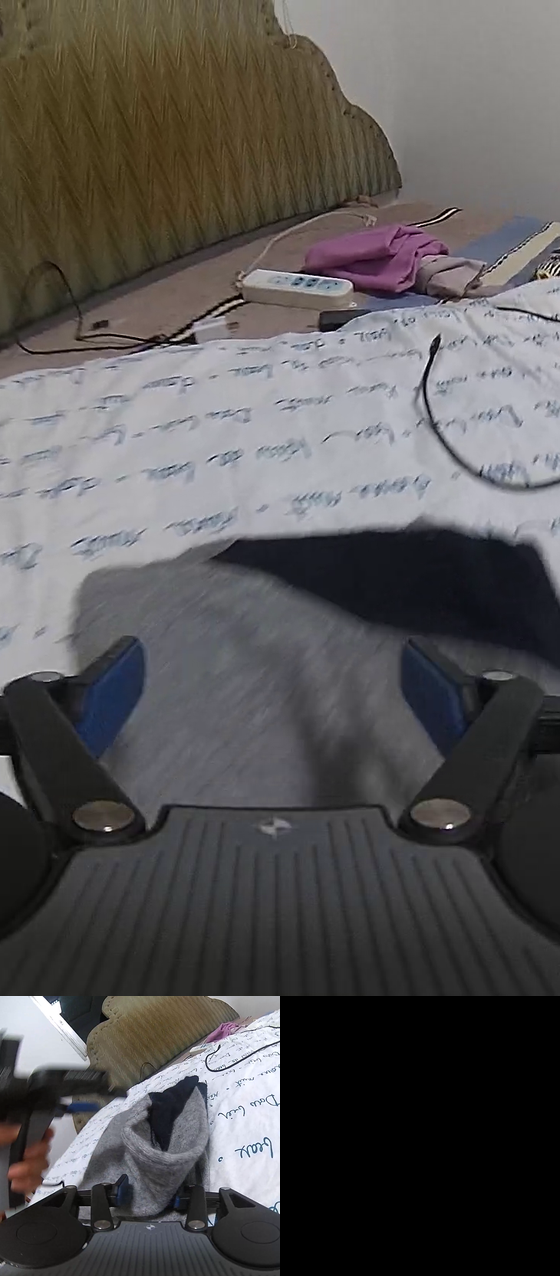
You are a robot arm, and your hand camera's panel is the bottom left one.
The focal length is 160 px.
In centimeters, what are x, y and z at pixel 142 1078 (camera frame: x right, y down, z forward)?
(1.4, -42.1, 112.5)

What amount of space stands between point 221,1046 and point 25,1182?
584 mm

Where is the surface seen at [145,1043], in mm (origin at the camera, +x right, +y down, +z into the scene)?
(27, -701, 1069)

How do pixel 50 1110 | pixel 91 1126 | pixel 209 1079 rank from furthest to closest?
1. pixel 91 1126
2. pixel 209 1079
3. pixel 50 1110

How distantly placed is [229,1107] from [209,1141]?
61 millimetres

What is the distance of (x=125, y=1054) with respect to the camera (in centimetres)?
105.1

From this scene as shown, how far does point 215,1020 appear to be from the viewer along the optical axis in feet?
3.883

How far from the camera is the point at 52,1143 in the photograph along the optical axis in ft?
3.519

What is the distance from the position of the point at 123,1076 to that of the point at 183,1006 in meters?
0.918

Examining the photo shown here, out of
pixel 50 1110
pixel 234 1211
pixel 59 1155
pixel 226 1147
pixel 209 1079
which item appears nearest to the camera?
pixel 234 1211

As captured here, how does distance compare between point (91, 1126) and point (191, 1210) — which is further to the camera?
point (91, 1126)

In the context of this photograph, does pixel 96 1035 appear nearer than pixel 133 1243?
No

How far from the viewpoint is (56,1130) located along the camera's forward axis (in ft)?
3.501

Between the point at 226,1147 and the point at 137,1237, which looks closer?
the point at 137,1237

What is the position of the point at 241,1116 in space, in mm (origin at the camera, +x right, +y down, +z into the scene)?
(110, -22, 149)

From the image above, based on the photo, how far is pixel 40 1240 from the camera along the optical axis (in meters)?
0.040

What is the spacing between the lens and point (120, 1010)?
95.4 centimetres

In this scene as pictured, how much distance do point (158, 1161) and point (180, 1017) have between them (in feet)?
4.832

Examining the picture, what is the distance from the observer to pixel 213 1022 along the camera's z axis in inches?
46.60

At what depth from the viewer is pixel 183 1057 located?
1028 millimetres

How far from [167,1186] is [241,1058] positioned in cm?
31.7

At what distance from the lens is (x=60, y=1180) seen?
427 millimetres

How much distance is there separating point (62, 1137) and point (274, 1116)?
3.951 feet
